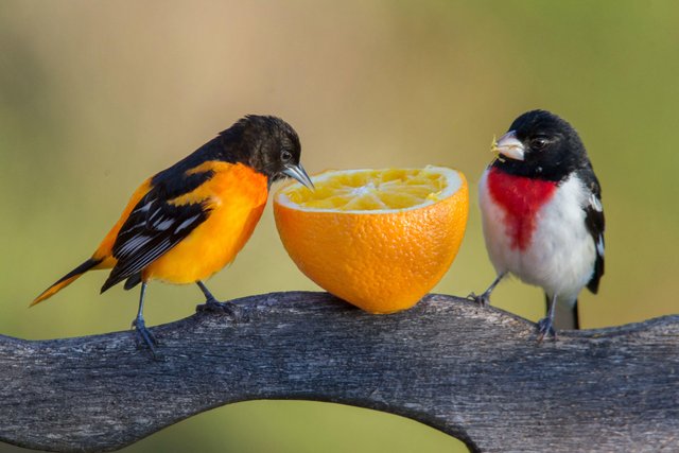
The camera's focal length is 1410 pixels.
**Work out how far the spot at pixel (360, 246) is from the camera's viewpoint. Answer in millimetres. Leave out the unit.**
608

**So how far is the halved orange located at (376, 232) from the spot at pixel (489, 320)? Answer in millimetres. Leave out the unit.**
82

**Give the depth of the orange and black bird located at (194, 212) relative to the camera. Answer in millimetres. Leave out the unit.**
667

